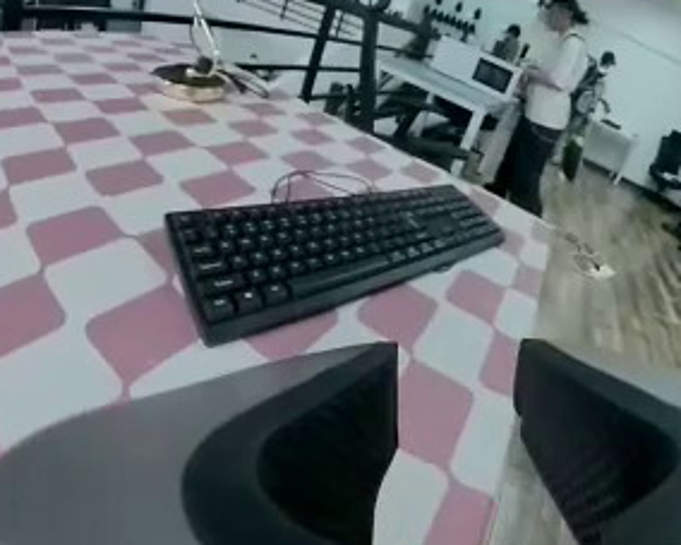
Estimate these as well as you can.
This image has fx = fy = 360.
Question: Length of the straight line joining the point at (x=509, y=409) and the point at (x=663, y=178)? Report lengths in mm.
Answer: ~5650 millimeters.

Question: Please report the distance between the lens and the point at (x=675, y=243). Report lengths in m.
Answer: ~2.89 meters.

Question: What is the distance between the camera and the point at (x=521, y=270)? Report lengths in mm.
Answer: ~499 millimeters.

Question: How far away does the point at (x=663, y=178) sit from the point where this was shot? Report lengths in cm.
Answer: ~371 centimeters.

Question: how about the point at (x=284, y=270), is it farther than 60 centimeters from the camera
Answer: No.

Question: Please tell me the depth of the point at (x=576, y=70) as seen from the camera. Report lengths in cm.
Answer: ~172 centimeters.

